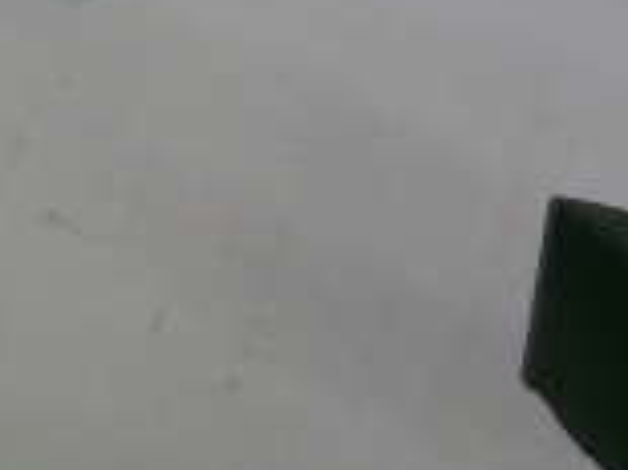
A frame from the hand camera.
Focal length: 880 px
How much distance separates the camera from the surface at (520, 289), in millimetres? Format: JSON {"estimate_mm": 250}
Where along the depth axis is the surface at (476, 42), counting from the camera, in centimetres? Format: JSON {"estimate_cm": 26.4}
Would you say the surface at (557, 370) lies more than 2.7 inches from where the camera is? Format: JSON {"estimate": true}
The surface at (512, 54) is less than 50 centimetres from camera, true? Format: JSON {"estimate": true}
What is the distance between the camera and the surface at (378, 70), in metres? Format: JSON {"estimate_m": 0.262}
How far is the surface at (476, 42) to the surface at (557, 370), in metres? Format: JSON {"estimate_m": 0.170}
